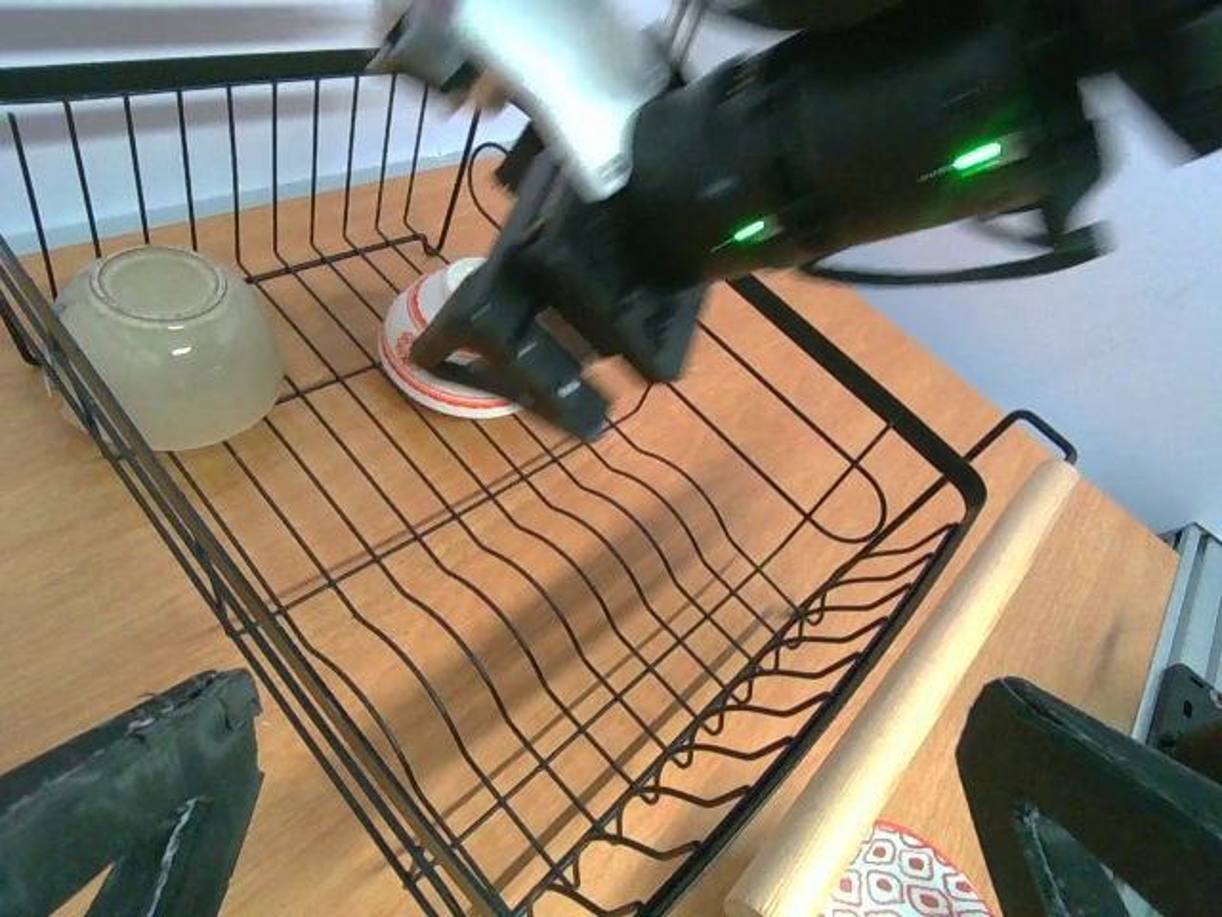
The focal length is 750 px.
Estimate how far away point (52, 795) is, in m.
0.062
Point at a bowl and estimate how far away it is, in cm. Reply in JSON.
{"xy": [172, 329], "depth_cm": 36.4}
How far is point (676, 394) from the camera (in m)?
0.560
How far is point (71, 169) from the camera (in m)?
0.467
